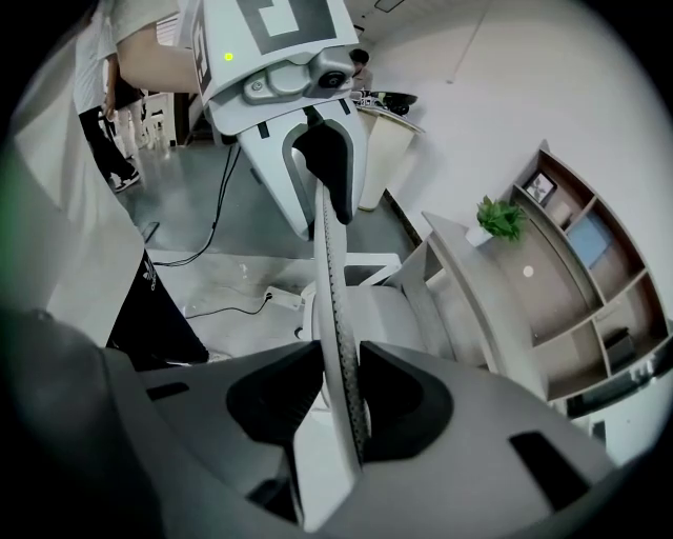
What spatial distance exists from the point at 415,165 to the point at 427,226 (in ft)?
2.04

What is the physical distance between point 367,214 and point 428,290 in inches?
32.41

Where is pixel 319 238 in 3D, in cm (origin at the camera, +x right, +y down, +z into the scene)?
(-1.6, -2.0, 11.5)

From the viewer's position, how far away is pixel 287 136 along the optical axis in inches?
3.42

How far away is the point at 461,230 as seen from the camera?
674mm

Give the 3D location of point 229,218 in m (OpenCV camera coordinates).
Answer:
(-0.723, -0.304, 0.893)

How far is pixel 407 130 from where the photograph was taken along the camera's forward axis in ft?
2.82

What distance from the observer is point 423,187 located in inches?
46.59

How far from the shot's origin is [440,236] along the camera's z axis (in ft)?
1.80

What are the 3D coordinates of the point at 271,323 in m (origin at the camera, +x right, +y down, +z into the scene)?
(-0.397, 0.342, 0.848)

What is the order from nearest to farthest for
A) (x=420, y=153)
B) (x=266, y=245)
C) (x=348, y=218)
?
(x=348, y=218) → (x=266, y=245) → (x=420, y=153)

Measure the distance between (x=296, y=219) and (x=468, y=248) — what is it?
2.443ft

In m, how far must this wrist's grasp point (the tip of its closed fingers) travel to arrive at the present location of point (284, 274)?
0.88

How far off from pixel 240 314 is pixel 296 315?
1.092 feet

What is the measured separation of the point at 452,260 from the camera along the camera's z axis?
52.2 cm

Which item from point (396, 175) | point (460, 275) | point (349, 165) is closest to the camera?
point (349, 165)

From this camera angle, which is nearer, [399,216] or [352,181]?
[352,181]

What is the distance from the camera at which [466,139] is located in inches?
29.55

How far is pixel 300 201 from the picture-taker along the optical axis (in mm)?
108

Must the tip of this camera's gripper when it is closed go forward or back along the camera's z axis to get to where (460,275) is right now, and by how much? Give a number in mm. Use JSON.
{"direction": "forward", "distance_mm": 383}

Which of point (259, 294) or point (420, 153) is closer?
point (259, 294)

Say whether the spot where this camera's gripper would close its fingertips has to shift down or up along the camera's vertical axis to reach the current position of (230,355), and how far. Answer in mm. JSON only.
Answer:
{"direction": "down", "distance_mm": 427}

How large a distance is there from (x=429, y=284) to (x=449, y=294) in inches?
6.71

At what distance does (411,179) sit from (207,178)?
1880mm

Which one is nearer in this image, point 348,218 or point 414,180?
point 348,218

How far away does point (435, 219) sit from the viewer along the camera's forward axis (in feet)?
2.06

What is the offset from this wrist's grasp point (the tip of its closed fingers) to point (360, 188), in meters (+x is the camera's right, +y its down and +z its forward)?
(0.025, -0.121, 0.027)
